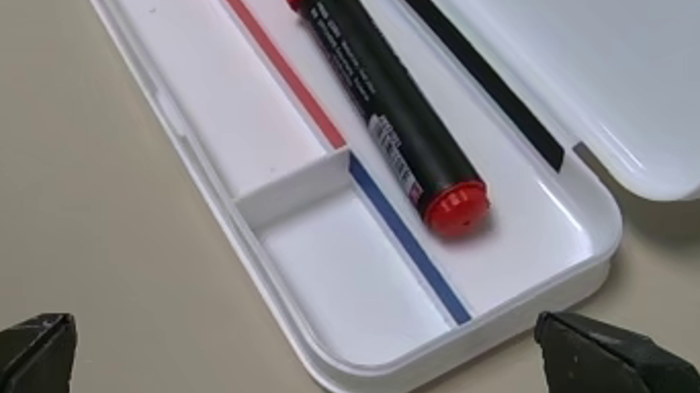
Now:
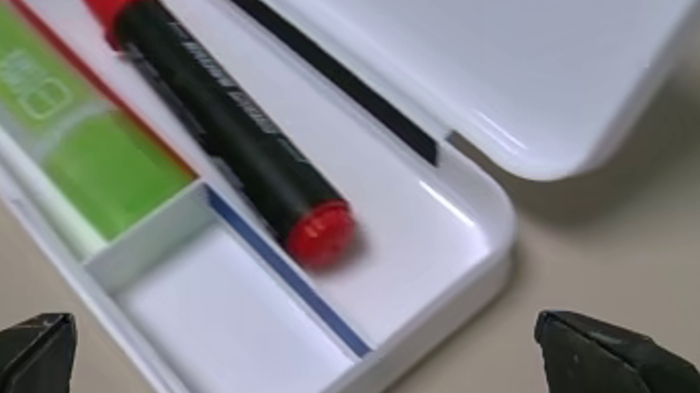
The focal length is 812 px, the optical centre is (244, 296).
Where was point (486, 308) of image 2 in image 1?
[580, 304]
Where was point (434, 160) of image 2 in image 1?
[558, 166]
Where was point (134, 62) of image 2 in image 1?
[311, 29]
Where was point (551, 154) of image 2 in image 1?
[668, 178]
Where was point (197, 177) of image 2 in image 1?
[344, 143]
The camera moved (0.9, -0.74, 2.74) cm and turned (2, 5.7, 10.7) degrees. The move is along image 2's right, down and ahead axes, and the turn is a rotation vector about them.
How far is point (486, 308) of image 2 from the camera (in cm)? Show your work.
In image 1: (580, 304)
Lens distortion: small
With the camera's turn undone = (580, 304) rotated by (-2, -5.7, -10.7) degrees = (488, 278)
Disparity in y = 278 - 308 = -30 px
Pixels from centre = 278 - 296 = -18 px
Depth = (focal length · move down - pixels from centre · move ahead) / disparity = (812 · (-0.74) - (-18) · 2.74) / (-30) = (-600.88 - (-49.32)) / (-30) = -551.56 / (-30) = 18.4 cm
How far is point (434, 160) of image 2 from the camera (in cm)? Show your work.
In image 1: (558, 166)
Lens distortion: small
With the camera's turn undone = (558, 166) rotated by (-2, -5.7, -10.7) degrees = (442, 152)
Disparity in x = 442 - 434 = 8 px, too small to triangulate
Depth by eye ≈ 19.2 cm
